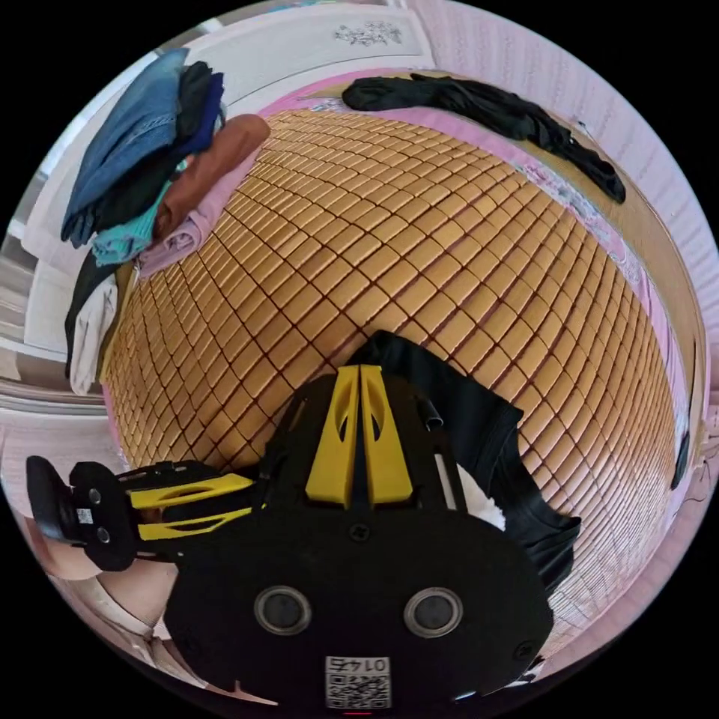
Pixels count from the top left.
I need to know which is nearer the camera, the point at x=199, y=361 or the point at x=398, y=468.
the point at x=398, y=468

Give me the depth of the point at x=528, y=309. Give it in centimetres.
around 16.6 centimetres

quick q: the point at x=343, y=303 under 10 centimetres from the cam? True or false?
false

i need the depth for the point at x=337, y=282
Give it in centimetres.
around 19.9 centimetres

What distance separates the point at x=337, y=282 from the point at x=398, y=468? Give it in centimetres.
around 18.2 centimetres

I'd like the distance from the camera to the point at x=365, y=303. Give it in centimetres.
around 19.1 centimetres

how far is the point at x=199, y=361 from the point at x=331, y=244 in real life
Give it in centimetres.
around 21.1 centimetres

